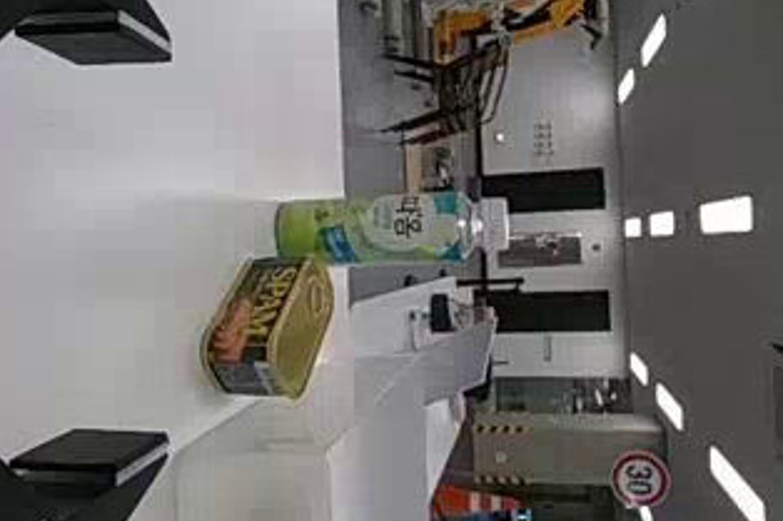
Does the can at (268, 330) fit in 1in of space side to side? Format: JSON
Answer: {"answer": false}
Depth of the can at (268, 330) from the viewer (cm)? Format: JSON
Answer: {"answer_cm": 32.3}
